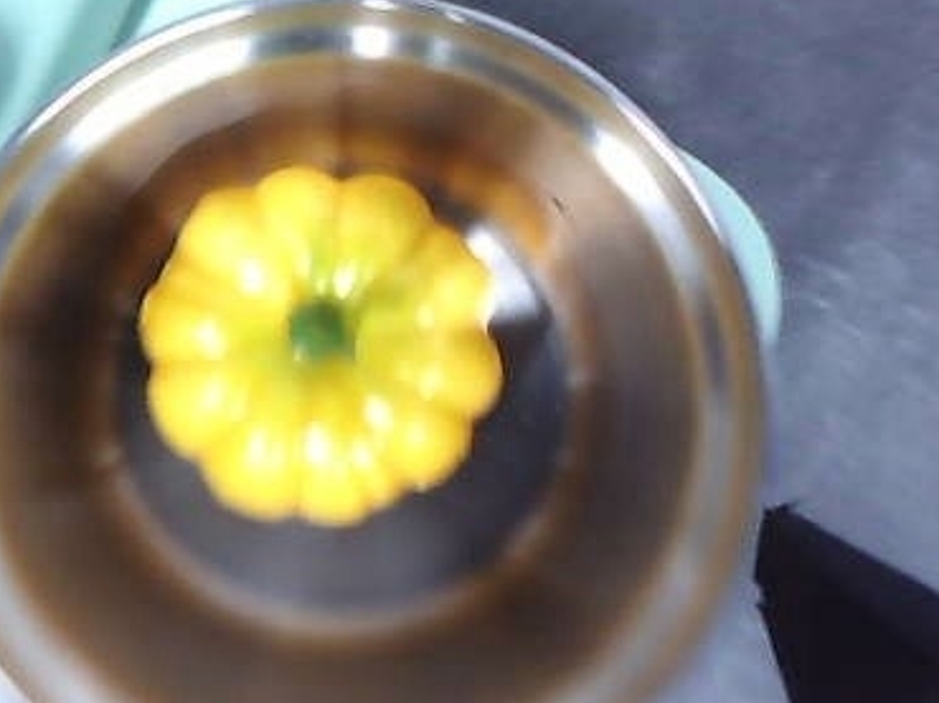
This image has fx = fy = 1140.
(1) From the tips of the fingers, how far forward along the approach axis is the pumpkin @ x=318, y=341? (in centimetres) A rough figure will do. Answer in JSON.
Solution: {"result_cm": 11}
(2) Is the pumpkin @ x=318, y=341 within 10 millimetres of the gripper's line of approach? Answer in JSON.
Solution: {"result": false}
